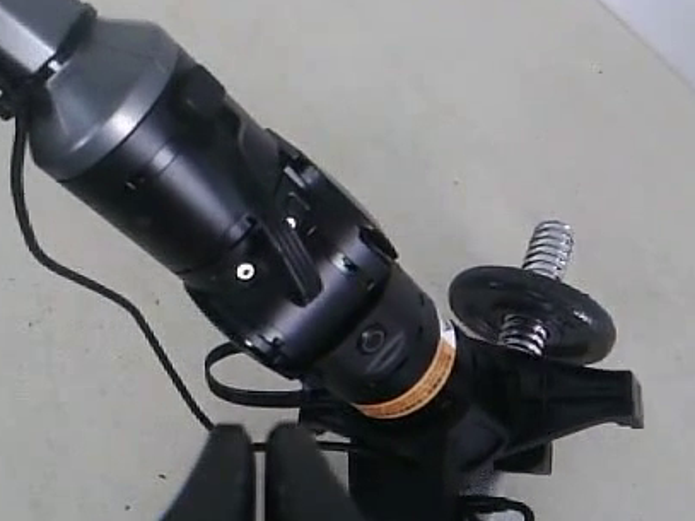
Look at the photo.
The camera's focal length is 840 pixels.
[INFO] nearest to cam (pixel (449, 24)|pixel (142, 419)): pixel (142, 419)
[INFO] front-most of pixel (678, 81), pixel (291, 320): pixel (291, 320)
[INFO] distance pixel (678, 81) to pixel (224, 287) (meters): 0.564
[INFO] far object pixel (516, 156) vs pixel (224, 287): pixel (516, 156)
